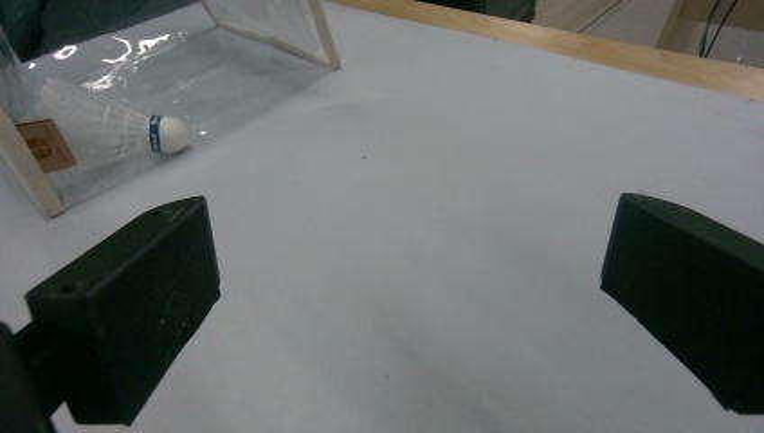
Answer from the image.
- how wide would u say the small brown tag is
(Unit: cm) No need to be exact.
- Approximately 2 centimeters.
- Please report the distance between the lens and the white plastic shuttlecock. (Unit: cm) No need to be exact.
- Approximately 25 centimeters.
